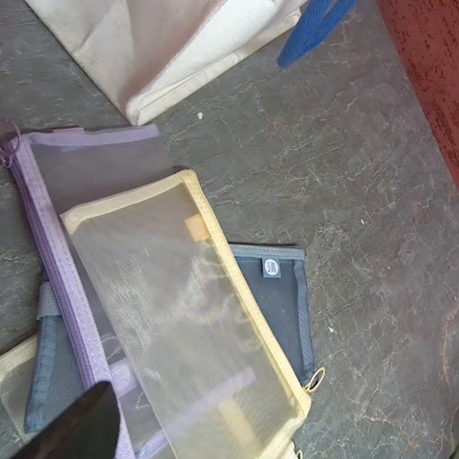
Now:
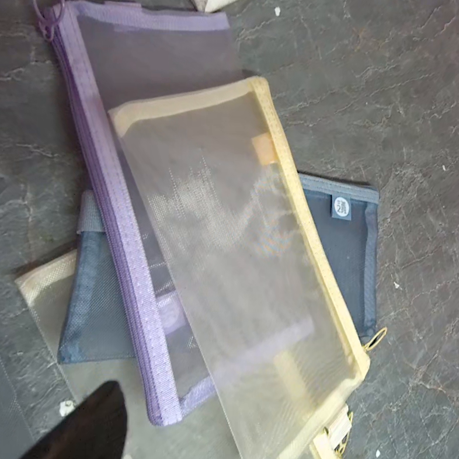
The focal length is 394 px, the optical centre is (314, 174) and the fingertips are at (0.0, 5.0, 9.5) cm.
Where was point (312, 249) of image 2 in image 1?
[247, 307]
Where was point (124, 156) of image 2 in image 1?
[75, 250]
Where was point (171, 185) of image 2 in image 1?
[117, 269]
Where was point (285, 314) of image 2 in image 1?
[228, 367]
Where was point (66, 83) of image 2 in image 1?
[23, 198]
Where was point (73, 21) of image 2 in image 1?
[28, 149]
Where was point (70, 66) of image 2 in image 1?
[26, 185]
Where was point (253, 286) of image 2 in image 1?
[196, 345]
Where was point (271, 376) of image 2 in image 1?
[219, 424]
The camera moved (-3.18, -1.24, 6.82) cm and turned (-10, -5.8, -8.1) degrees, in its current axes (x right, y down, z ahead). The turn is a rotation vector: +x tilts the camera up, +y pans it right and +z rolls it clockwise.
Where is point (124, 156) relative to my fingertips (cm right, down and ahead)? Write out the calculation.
Match in image 1: (75, 250)
Lens distortion: small
With the camera's turn undone = (75, 250) rotated by (10, 5.8, 8.1) degrees = (126, 149)
Parallax in y = 149 - 156 = -7 px, too small to triangulate
Estimated depth ≈ 21.7 cm
Right of the camera = (x - centre x) · depth / focal length = (124 - 314) · 21.7 / 394 = -10.5 cm
Down from the camera = (y - centre y) · depth / focal length = (156 - 174) · 21.7 / 394 = -1.0 cm
Offset = (right, down, depth) - fingertips = (-10.5, -1.0, 21.7) - (0.0, 5.0, 9.5) = (-10.5, -6.0, 12.2) cm
Between the fingers? no
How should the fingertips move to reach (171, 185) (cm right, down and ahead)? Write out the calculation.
Match in image 1: (117, 269)
Lens distortion: small, but non-square pixels can throw off triangulation
Estimated depth ≈ 23.4 cm
Right of the camera = (x - centre x) · depth / focal length = (171 - 314) · 23.4 / 394 = -8.5 cm
Down from the camera = (y - centre y) · depth / focal length = (185 - 174) · 23.4 / 394 = 0.7 cm
Offset = (right, down, depth) - fingertips = (-8.5, 0.7, 23.4) - (0.0, 5.0, 9.5) = (-8.5, -4.3, 13.9) cm
Between the fingers? no
